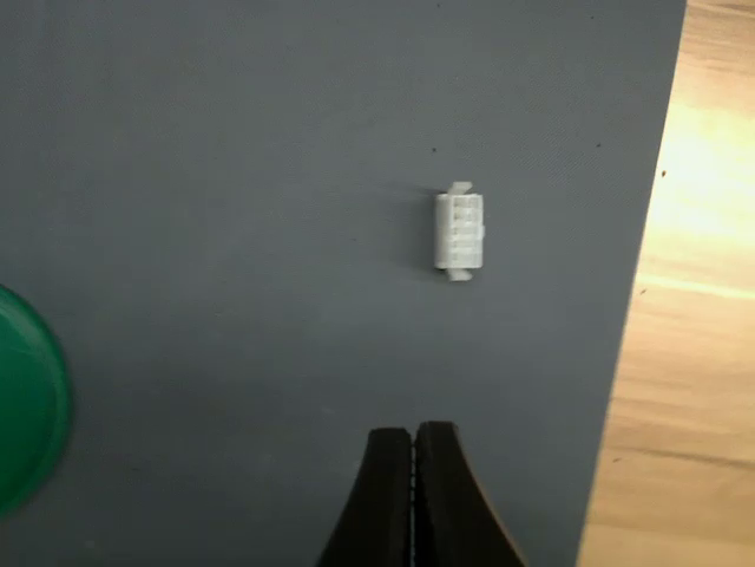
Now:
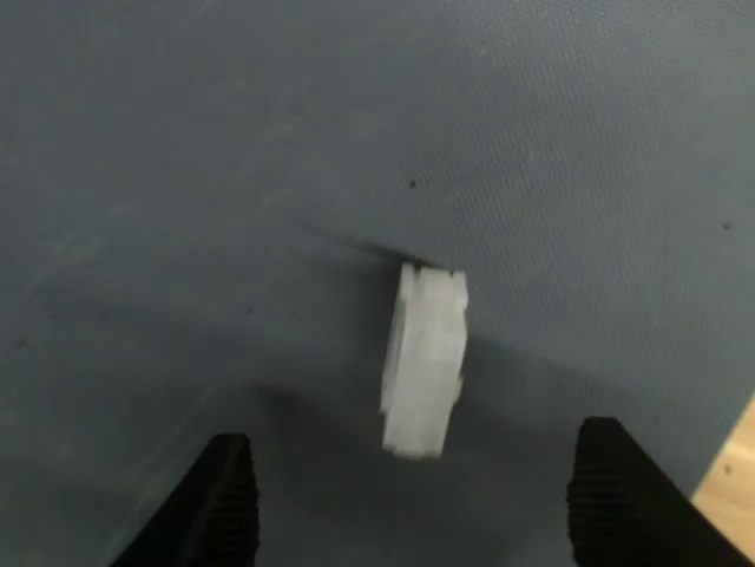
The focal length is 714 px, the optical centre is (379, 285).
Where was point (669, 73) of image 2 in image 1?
[541, 81]
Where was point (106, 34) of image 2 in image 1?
[262, 107]
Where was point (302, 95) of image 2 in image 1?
[364, 121]
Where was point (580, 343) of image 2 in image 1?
[534, 230]
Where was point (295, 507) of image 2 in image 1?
[392, 369]
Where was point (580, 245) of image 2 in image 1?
[520, 174]
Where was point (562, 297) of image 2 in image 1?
[518, 205]
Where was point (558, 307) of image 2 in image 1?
[517, 211]
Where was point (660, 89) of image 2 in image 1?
[538, 89]
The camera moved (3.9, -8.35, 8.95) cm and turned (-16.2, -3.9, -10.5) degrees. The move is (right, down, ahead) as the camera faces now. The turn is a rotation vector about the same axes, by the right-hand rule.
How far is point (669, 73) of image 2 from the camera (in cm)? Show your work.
In image 1: (541, 81)
Lens distortion: small
Corrected for the turn = (541, 81) rotated by (16.2, 3.9, 10.5) degrees = (678, -125)
Disparity in y = -125 − 73 = -198 px
Pixels from centre = -125 − 285 = -410 px
Depth = (focal length × move down − pixels from centre × move ahead) ÷ disparity = (714 × (-8.35) − (-410) × 8.95) ÷ (-198) = (-5961.9 − (-3669.5)) ÷ (-198) = -2292.4 ÷ (-198) = 11.6 cm
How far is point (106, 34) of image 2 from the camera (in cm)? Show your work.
In image 1: (262, 107)
Lens distortion: small
Corrected for the turn = (262, 107) rotated by (16.2, 3.9, 10.5) degrees = (358, -144)
Disparity in x = 358 − 106 = 252 px
Pixels from centre = 358 − 379 = -21 px
Depth = (focal length × move right − pixels from centre × move ahead) ÷ disparity = (714 × 3.9 − (-21) × 8.95) ÷ 252 = (2784.6 − (-187.95)) ÷ 252 = 2972.55 ÷ 252 = 11.8 cm
